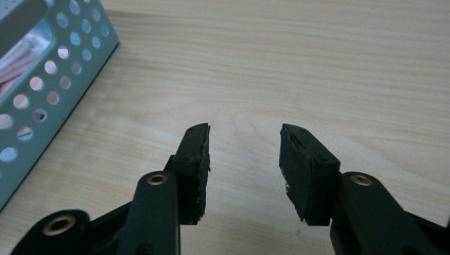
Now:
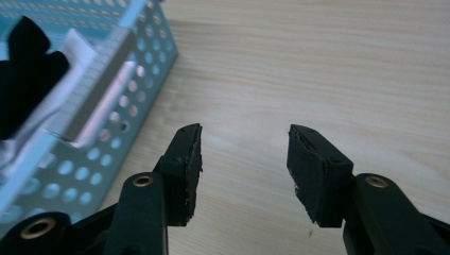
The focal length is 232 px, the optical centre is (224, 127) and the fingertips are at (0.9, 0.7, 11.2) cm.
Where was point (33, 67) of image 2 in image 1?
out of view
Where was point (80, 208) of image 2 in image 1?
out of view
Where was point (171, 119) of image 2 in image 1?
[104, 110]
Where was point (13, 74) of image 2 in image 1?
out of view
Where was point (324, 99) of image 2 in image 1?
[271, 86]
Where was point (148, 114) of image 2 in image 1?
[77, 105]
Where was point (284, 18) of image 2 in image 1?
[233, 10]
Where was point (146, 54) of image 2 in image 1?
[71, 34]
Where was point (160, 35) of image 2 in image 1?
[92, 16]
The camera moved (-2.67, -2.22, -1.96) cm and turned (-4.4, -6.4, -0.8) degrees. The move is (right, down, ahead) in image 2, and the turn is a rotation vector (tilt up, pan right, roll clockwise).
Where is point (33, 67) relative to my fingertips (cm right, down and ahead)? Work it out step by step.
Match in image 1: out of view, so can't triangulate
Depth by eye: about 20.2 cm
Right of the camera: about -16.9 cm
Down from the camera: about -5.3 cm
Offset = (right, down, depth) - fingertips = (-16.9, -5.3, 20.2) - (0.9, 0.7, 11.2) = (-17.8, -6.0, 9.0) cm
Between the fingers? no
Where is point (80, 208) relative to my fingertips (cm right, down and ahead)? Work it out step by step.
Match in image 1: out of view, so can't triangulate
Depth by eye: about 16.4 cm
Right of the camera = (x - centre x) * depth / focal length = (80 - 224) * 16.4 / 232 = -10.2 cm
Down from the camera = (y - centre y) * depth / focal length = (208 - 127) * 16.4 / 232 = 5.7 cm
Offset = (right, down, depth) - fingertips = (-10.2, 5.7, 16.4) - (0.9, 0.7, 11.2) = (-11.1, 5.0, 5.2) cm
Between the fingers? no
